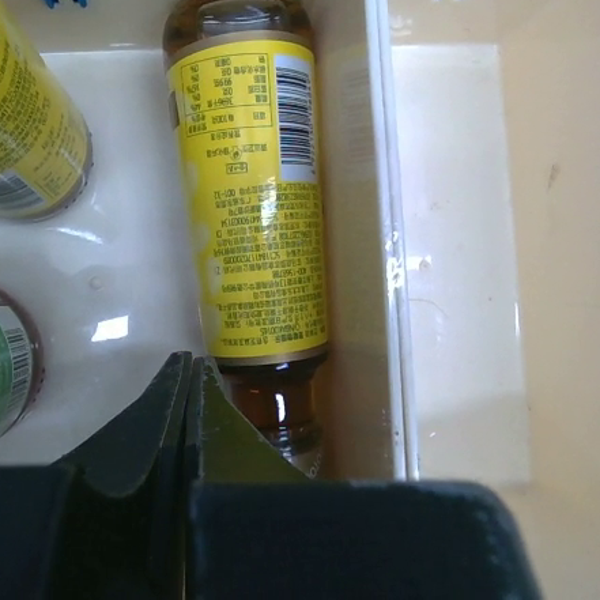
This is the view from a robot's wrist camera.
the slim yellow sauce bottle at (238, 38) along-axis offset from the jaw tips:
5.8cm
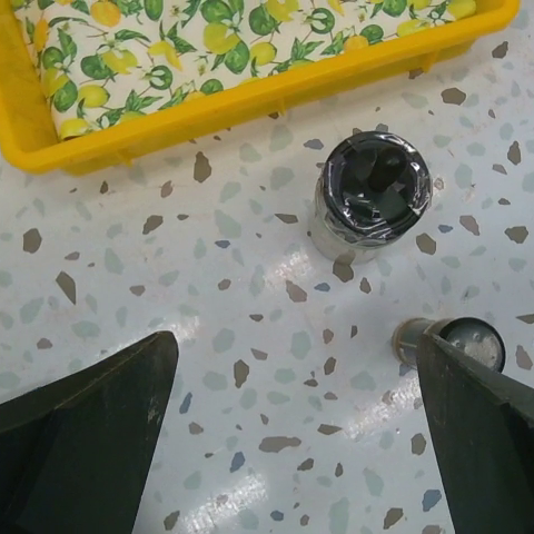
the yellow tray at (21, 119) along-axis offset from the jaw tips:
18.9cm
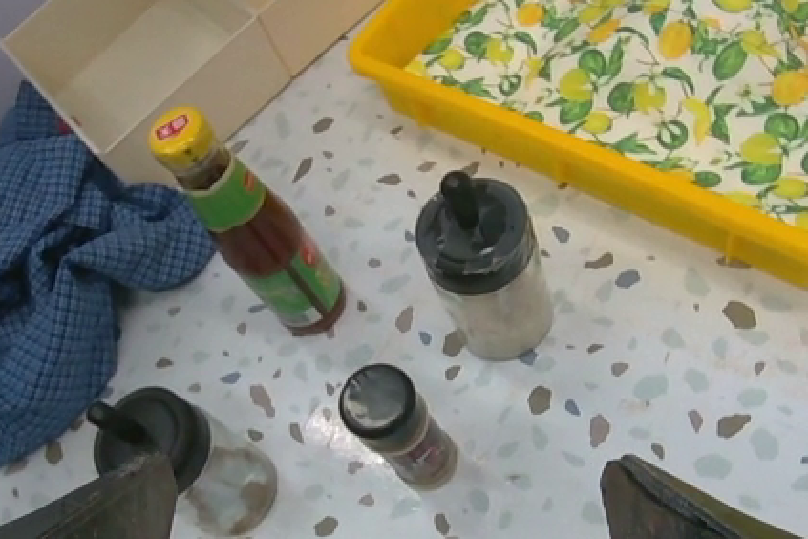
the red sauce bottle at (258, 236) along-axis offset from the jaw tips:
26.5cm
